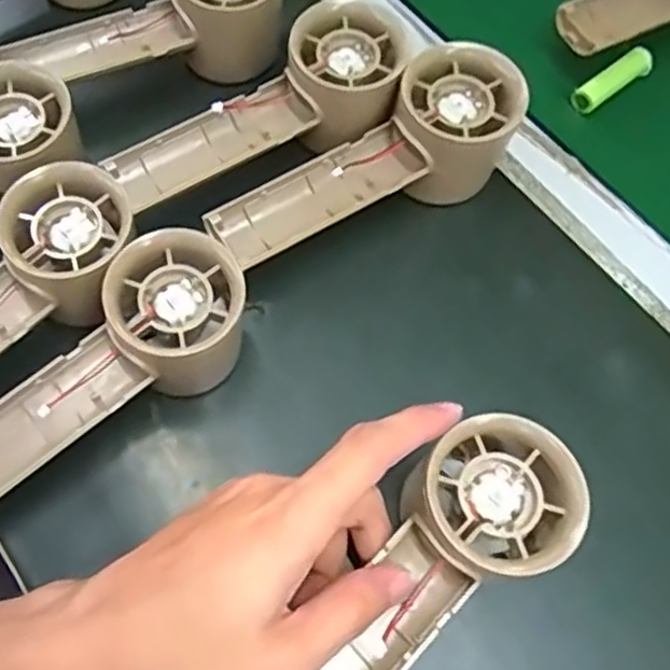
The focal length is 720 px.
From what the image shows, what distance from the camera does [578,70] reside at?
0.43 metres

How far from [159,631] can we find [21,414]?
0.12 metres

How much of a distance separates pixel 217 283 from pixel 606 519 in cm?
19.6

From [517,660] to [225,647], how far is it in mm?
136

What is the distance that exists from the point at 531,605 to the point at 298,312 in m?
0.16

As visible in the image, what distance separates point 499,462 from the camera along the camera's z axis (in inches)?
11.14

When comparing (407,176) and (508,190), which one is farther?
(508,190)

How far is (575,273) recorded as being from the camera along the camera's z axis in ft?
1.24

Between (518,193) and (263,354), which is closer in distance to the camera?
(263,354)

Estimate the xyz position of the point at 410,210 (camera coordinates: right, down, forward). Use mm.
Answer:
(36, -64, 377)

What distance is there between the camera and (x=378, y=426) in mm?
262

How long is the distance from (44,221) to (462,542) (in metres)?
0.21

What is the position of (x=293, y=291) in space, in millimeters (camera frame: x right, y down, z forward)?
(-22, -22, 353)

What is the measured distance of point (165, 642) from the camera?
0.724ft

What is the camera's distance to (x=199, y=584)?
225 mm

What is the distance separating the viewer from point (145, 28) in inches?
14.66

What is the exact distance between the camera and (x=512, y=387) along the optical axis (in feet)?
1.15

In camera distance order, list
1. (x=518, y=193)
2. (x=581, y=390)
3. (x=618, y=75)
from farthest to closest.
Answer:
1. (x=618, y=75)
2. (x=518, y=193)
3. (x=581, y=390)

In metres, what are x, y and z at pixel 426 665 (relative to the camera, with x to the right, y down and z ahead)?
(0.034, 0.130, 0.296)

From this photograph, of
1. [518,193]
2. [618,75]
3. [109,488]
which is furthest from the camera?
[618,75]

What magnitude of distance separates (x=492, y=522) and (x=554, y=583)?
60 millimetres

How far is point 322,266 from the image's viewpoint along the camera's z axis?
0.36 metres
